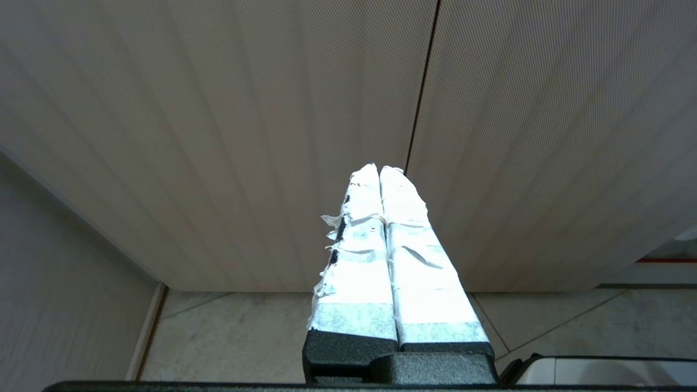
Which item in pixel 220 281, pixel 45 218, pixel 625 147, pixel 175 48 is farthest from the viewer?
pixel 220 281

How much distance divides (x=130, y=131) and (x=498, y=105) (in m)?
0.345

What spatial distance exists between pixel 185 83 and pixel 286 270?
0.394 meters

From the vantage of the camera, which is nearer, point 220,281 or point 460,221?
point 460,221

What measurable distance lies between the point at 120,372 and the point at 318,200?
1.691 ft

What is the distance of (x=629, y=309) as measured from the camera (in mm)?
740

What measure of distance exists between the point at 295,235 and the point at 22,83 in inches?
12.95

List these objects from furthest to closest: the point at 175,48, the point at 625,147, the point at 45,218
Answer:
the point at 45,218, the point at 625,147, the point at 175,48

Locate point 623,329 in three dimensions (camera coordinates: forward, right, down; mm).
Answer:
(719, 565, 265)

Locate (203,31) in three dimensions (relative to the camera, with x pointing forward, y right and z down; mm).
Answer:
(253, -106, -123)

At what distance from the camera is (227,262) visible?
591 millimetres

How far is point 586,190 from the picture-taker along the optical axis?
0.418 meters

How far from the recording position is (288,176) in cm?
39.4

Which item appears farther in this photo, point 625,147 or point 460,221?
point 460,221

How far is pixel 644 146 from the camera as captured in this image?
14.00 inches

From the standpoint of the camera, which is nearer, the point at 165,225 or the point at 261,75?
the point at 261,75

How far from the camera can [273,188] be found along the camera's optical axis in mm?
414

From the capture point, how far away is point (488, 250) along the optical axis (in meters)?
0.556

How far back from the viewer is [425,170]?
38.4 centimetres

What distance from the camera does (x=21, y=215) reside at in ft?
1.420

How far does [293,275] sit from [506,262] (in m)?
0.370

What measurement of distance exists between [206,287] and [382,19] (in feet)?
2.008

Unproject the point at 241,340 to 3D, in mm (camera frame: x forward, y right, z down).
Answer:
(706, -218, 281)
